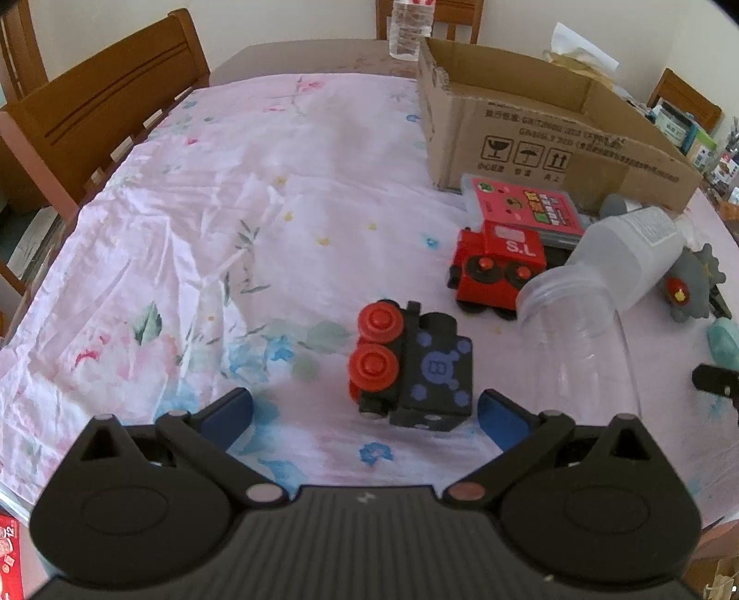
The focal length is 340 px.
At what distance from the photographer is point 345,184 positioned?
232 millimetres

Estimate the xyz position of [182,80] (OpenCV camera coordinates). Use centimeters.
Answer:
(-30.3, -38.1, 41.3)

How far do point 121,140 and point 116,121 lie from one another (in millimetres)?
30

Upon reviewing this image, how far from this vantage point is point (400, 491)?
6.0 centimetres

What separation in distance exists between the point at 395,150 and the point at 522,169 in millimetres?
107

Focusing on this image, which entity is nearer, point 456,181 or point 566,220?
point 566,220

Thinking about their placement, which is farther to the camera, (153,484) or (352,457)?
(352,457)

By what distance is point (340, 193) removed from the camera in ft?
0.743

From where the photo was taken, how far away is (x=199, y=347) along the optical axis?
0.160 meters

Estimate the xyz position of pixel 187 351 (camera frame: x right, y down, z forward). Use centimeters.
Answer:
(-9.2, 2.0, 15.9)

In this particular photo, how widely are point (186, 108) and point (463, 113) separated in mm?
346

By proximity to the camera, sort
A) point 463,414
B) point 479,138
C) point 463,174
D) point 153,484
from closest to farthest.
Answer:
point 153,484 < point 463,414 < point 479,138 < point 463,174

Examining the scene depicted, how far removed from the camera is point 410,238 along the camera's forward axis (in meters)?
0.208

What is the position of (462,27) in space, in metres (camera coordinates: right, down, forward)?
(0.346, -1.023, 0.889)

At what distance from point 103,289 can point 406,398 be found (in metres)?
0.203

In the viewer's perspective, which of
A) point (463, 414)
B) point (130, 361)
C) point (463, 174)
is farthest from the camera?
point (463, 174)

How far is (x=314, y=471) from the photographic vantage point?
5.18 inches

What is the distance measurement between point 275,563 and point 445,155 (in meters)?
0.230

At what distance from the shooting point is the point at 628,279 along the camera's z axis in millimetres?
135

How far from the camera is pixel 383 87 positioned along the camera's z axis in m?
0.347

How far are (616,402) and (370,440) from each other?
138 millimetres

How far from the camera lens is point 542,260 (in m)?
0.166

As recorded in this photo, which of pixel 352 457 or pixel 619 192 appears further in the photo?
pixel 619 192
